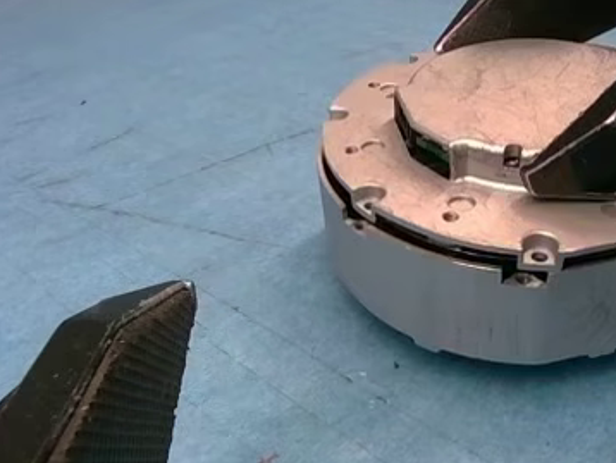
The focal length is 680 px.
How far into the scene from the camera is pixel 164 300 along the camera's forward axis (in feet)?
0.311

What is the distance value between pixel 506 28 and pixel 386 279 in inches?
2.95

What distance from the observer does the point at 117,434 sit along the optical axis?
0.076m

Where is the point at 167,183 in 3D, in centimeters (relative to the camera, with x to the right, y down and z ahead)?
(-4.4, -1.5, 22.0)

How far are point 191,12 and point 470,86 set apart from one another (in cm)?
26.3

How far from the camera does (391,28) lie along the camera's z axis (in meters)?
0.334

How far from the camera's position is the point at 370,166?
146 mm

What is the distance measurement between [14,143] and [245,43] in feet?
0.397

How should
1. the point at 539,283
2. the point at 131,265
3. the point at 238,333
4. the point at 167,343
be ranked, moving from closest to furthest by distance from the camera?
the point at 167,343 → the point at 539,283 → the point at 238,333 → the point at 131,265

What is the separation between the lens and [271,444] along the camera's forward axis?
12.9 centimetres

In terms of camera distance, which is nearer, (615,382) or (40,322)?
(615,382)

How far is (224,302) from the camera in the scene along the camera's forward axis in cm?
16.7

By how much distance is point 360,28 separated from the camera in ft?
1.105

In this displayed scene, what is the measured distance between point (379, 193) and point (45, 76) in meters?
0.222

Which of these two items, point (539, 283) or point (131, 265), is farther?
point (131, 265)

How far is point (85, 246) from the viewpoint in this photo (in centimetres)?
19.3

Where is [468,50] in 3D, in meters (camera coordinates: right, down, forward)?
(0.040, -0.044, 0.165)

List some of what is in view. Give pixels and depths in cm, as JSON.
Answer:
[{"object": "round silver metal motor housing", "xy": [505, 288], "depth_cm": 12.2}]
